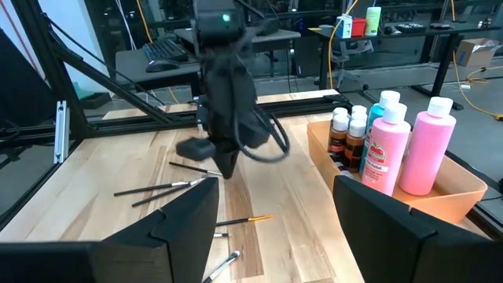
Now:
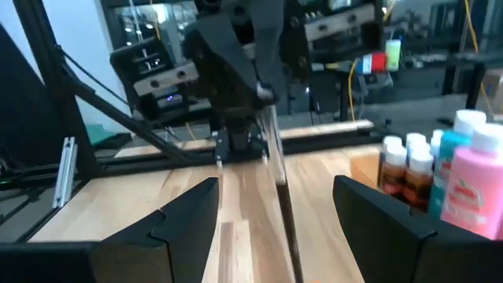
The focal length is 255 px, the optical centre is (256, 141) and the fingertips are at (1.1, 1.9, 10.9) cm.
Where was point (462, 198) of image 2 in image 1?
[374, 154]
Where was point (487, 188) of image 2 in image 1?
[389, 147]
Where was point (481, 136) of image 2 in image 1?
[389, 112]
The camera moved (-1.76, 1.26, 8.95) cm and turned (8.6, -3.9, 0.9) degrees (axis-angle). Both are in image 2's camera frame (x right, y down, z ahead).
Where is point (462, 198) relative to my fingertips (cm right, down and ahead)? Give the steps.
Same point in image 1: (374, 154)
Lens distortion: small
Corrected for the turn = (374, 154) rotated by (-8.6, 3.9, -0.9) degrees = (399, 192)
Parallax in x = 399 - 462 = -63 px
Pixels from centre = 399 - 256 = 143 px
Depth = (focal length * move right - pixels from centre * move ahead) / parallax = (255 * (-1.76) - 143 * 8.95) / (-63) = (-448.8 - 1279.85) / (-63) = -1728.65 / (-63) = 27.4 cm
Right of the camera ~ 22.4 cm
Down from the camera ~ 6.3 cm
From the fingertips = (right, down, depth) - fingertips = (22.4, 6.3, 27.4) - (1.1, 1.9, 10.9) = (21.3, 4.4, 16.5) cm
Between the fingers? no
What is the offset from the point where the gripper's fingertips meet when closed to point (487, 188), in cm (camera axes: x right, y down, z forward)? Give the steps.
Same point in image 1: (389, 147)
Lens distortion: small
Corrected for the turn = (389, 147) rotated by (-8.6, 3.9, -0.9) degrees = (415, 184)
Parallax in x = 415 - 487 = -72 px
Pixels from centre = 415 - 256 = 159 px
Depth = (focal length * move right - pixels from centre * move ahead) / parallax = (255 * (-1.76) - 159 * 8.95) / (-72) = (-448.8 - 1423.05) / (-72) = -1871.85 / (-72) = 26.0 cm
Right of the camera ~ 23.8 cm
Down from the camera ~ 4.9 cm
From the fingertips = (right, down, depth) - fingertips = (23.8, 4.9, 26.0) - (1.1, 1.9, 10.9) = (22.7, 3.0, 15.1) cm
Between the fingers? no
